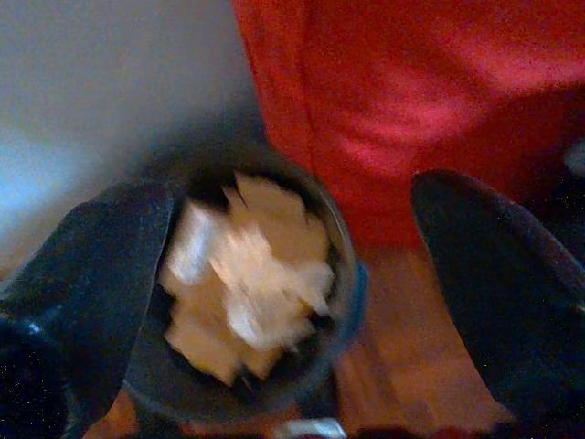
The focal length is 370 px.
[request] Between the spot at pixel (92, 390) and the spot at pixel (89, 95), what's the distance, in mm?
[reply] approx. 305 mm
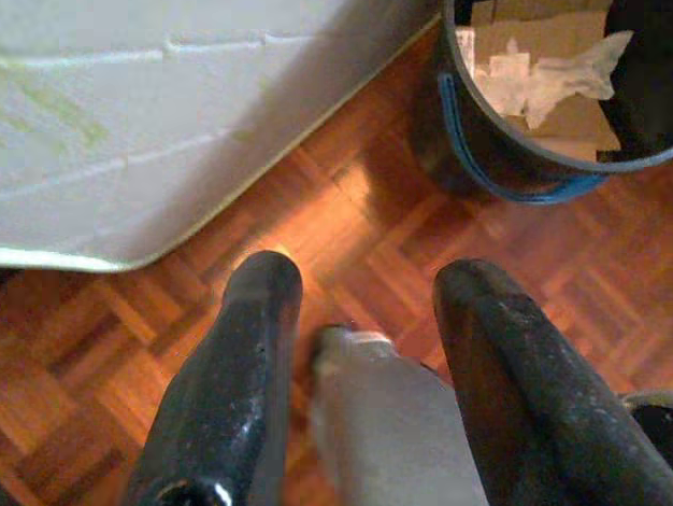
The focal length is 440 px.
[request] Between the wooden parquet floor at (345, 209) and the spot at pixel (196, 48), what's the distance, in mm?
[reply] approx. 362 mm
